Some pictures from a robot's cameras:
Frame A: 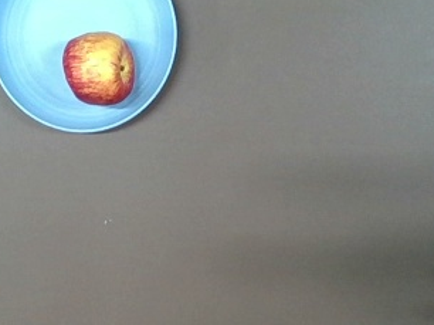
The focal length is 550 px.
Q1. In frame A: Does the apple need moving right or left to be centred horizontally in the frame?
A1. right

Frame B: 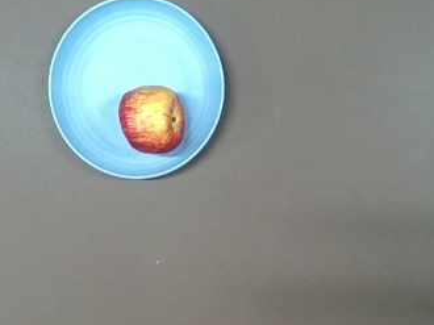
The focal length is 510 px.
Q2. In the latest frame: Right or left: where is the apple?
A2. left

